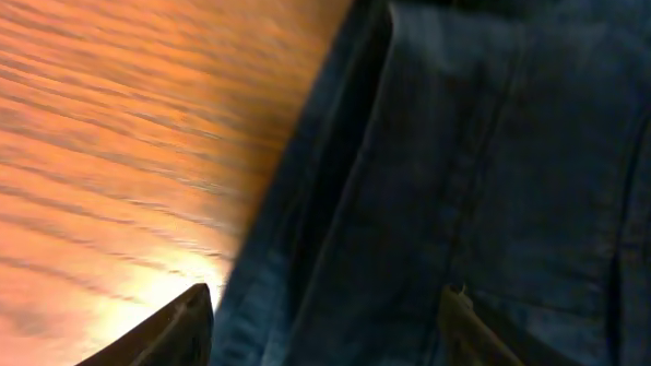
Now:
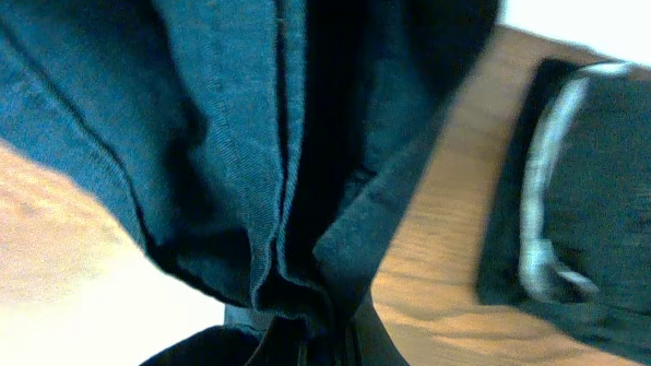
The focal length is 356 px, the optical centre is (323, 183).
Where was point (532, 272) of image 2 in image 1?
out of view
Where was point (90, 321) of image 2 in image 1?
out of view
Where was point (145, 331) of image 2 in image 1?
out of view
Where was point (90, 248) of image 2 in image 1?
out of view
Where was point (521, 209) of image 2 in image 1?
out of view
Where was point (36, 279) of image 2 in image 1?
out of view
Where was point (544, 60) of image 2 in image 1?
out of view
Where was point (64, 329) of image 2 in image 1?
out of view
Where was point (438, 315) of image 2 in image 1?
out of view
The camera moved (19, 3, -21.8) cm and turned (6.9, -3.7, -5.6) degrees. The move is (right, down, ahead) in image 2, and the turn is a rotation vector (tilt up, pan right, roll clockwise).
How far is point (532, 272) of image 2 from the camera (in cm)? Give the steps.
Same point in image 1: out of view, so can't triangulate
Estimated depth ≈ 31.7 cm
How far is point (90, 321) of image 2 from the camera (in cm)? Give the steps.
Same point in image 1: out of view, so can't triangulate
Estimated depth ≈ 33.9 cm
